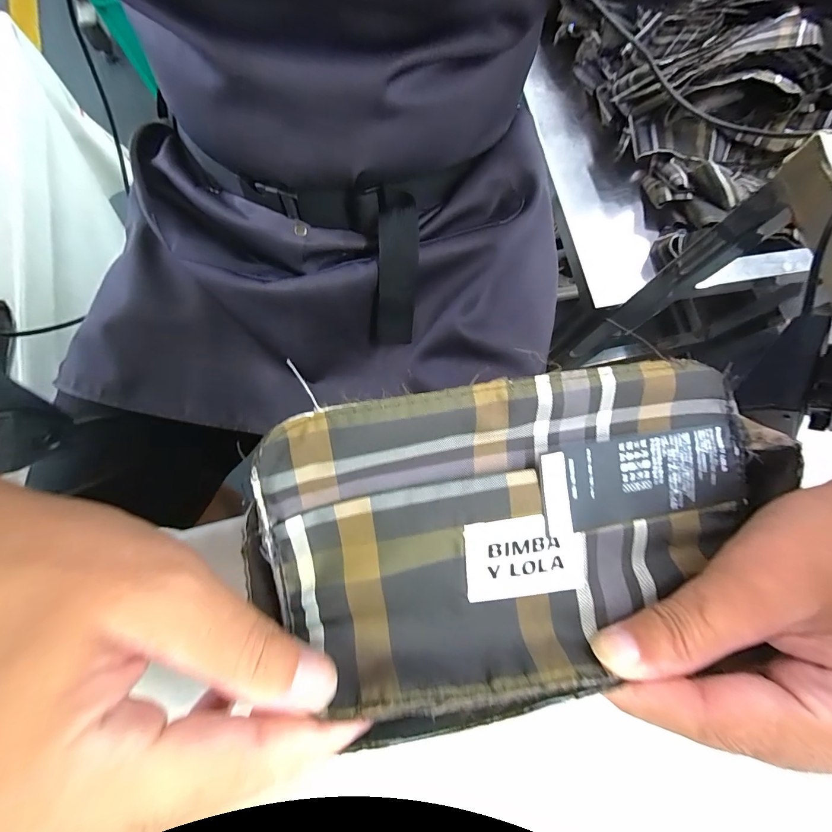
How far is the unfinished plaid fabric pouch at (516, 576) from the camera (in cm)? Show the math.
Edges: (245, 576), (800, 485)
True size: about 21.4 cm
Size in pixels = sqrt((800 - 245)^2 + (576 - 485)^2) = 562 px
Focal length: about 370 px
Distance from the camera = focal length * true size / size in pixels = 370 * 21.4 / 562 = 14.1 cm
